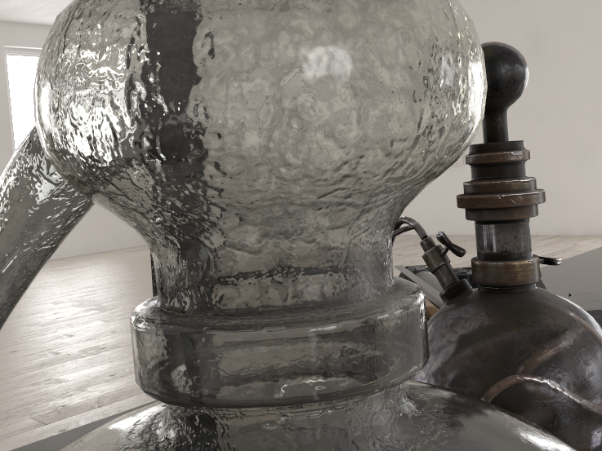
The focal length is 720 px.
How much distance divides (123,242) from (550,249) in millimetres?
7366

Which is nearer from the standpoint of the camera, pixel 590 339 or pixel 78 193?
pixel 78 193

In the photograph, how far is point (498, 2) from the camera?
9.74 metres

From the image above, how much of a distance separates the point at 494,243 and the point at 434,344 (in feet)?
0.22

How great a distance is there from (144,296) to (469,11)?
6.09 metres

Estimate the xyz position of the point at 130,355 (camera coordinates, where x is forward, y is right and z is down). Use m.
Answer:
(4.74, -1.12, 0.86)

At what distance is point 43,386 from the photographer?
13.7 ft

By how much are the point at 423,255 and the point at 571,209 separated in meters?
9.59

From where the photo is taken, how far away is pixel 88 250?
12132 mm

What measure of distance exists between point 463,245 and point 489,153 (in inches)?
355

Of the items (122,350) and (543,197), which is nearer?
(543,197)

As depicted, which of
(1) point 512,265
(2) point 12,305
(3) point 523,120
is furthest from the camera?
(3) point 523,120

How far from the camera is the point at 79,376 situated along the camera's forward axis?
4326 mm

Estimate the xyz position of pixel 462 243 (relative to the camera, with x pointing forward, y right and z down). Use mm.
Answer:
(9480, 2093, 229)

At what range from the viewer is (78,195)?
0.63 ft

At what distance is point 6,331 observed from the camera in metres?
5.88

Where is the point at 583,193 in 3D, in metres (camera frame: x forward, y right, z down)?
(9.29, 3.57, -0.41)

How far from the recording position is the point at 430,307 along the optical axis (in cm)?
97

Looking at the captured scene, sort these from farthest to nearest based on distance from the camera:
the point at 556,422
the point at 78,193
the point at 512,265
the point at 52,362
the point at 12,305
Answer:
the point at 52,362, the point at 512,265, the point at 556,422, the point at 12,305, the point at 78,193

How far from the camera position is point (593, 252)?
1706 mm

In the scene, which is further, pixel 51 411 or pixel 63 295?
pixel 63 295

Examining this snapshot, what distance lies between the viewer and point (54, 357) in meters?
4.85

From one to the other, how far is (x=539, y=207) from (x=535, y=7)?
261 cm
